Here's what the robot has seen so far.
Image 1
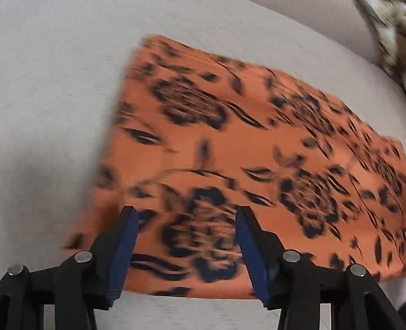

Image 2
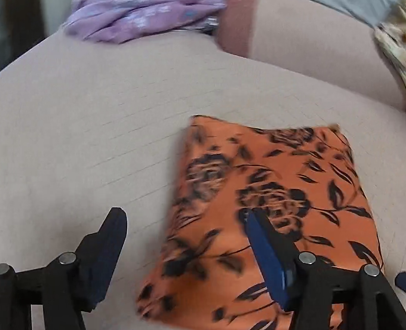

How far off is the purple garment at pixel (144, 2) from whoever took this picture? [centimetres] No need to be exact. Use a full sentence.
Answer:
Looking through the camera, the purple garment at pixel (144, 2) is about 54 centimeters away.
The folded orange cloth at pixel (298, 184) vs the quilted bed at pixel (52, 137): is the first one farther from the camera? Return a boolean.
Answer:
false
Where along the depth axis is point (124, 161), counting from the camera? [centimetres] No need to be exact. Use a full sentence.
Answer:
The range from the camera to point (124, 161) is 31 centimeters.
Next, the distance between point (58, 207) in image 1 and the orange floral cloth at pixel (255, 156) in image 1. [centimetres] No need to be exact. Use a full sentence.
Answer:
The vector from point (58, 207) in image 1 to the orange floral cloth at pixel (255, 156) in image 1 has a length of 18 centimeters.
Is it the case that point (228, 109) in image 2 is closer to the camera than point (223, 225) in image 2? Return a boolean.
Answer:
false
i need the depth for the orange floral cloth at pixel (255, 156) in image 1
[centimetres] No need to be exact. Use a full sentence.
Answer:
The distance from the camera to the orange floral cloth at pixel (255, 156) in image 1 is 22 centimeters.
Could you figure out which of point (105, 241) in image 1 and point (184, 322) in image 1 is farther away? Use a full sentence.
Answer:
In terms of distance to the camera, between point (105, 241) in image 1 and point (184, 322) in image 1 the larger belongs to point (184, 322) in image 1.
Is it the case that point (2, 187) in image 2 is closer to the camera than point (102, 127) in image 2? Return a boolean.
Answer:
true
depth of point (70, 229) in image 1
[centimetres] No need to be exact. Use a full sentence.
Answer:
Relative to the camera, point (70, 229) in image 1 sits at a depth of 16 centimeters.
